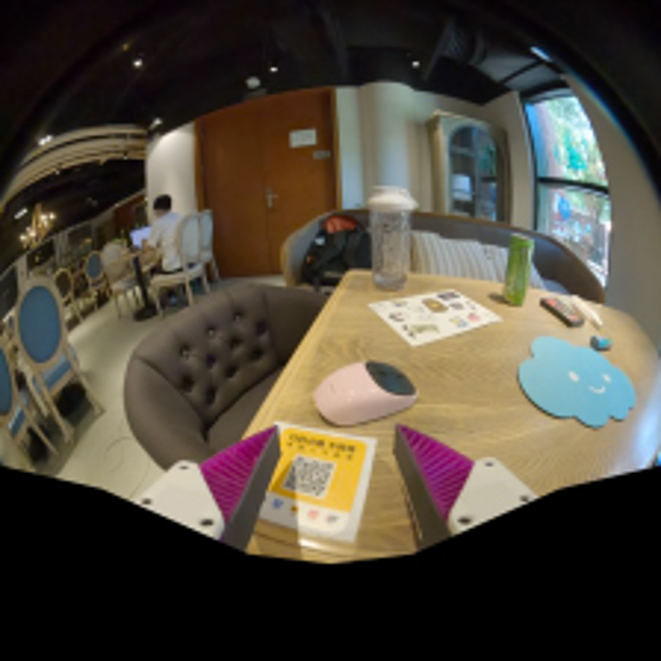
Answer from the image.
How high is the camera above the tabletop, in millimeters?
~198 mm

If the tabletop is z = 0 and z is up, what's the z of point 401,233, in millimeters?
~124 mm

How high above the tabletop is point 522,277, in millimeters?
~63 mm

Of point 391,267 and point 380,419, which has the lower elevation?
Point 380,419

